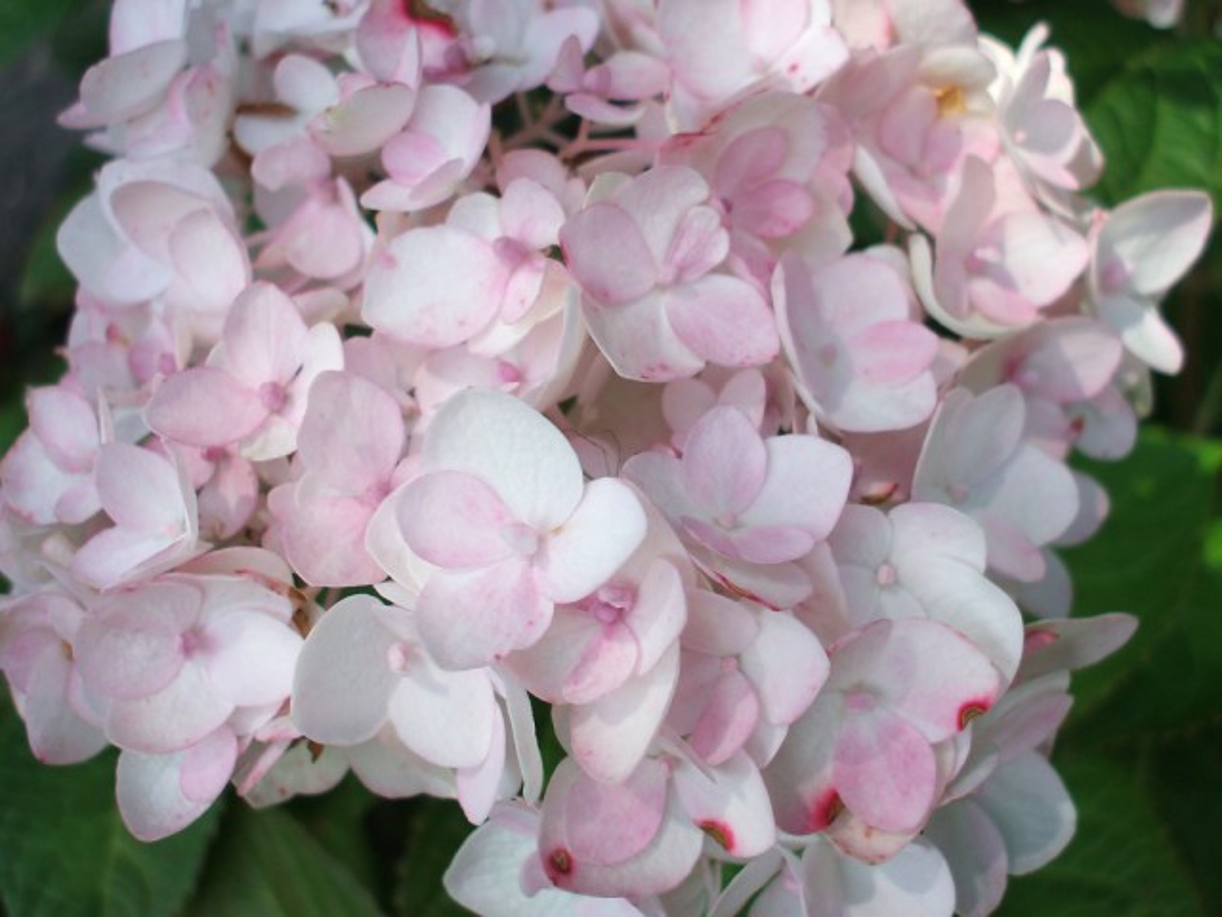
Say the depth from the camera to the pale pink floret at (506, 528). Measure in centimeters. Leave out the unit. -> 31.9
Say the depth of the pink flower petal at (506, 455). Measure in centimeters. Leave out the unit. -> 32.0
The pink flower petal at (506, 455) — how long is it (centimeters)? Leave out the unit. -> 2.3
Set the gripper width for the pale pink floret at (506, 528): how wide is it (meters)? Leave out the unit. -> 0.036
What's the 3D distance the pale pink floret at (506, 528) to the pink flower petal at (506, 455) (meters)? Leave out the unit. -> 0.010
